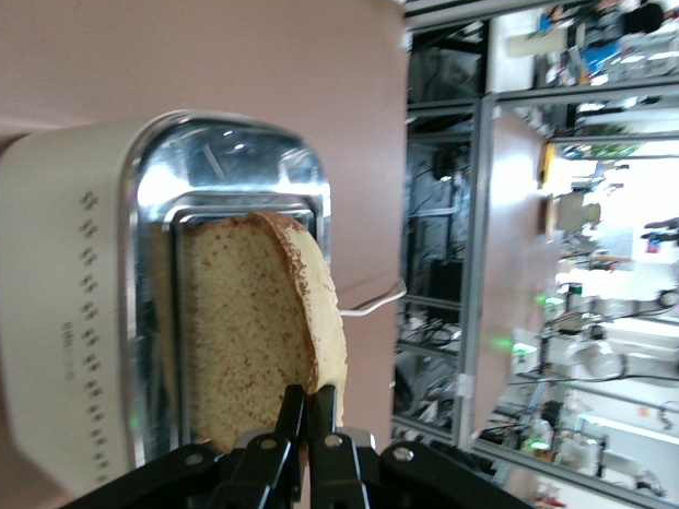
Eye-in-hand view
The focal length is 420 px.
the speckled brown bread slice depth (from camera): 7.3in
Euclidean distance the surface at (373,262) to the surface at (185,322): 21.7in
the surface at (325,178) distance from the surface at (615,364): 77.3in
